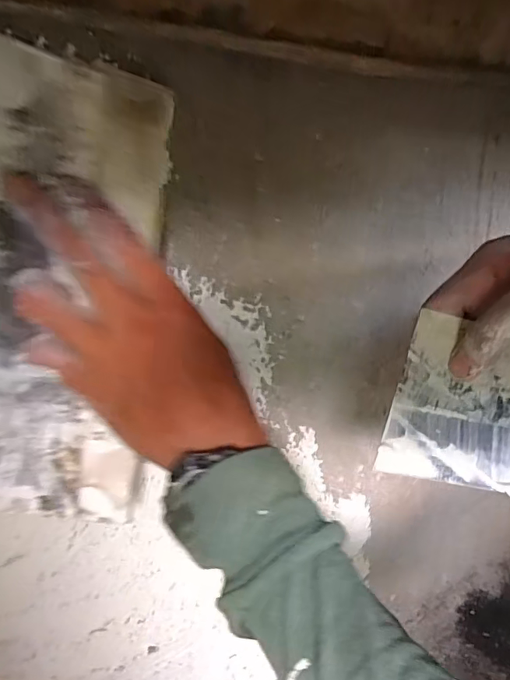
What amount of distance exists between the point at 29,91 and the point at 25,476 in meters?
0.203

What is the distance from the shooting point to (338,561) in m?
0.240

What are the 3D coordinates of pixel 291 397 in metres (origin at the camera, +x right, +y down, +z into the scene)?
(0.034, 0.053, 0.441)

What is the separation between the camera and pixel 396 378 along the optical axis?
0.493 m

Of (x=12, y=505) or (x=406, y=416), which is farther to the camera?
(x=12, y=505)

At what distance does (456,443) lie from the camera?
0.948 feet

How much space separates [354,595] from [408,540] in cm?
40.5

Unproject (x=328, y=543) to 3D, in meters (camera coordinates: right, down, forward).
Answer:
(0.038, 0.104, 0.242)

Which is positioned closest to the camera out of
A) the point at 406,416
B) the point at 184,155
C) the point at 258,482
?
the point at 258,482

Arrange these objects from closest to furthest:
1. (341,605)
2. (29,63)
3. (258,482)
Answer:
1. (341,605)
2. (258,482)
3. (29,63)

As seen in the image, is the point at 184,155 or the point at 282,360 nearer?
the point at 184,155

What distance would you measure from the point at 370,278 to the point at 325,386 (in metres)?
0.099

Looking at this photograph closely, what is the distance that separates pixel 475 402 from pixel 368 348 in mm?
181

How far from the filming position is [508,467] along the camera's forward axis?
0.941ft

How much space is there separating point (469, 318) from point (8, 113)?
26.4 centimetres

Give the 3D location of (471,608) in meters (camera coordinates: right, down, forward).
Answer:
(0.297, 0.367, 0.597)

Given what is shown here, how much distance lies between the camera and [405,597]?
1.945 feet

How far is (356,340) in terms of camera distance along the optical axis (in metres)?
0.465

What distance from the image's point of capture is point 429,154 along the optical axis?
45.6 centimetres

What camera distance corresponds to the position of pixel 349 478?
1.627 feet

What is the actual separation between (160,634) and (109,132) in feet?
1.257

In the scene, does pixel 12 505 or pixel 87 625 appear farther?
pixel 87 625

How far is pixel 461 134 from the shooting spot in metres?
0.468
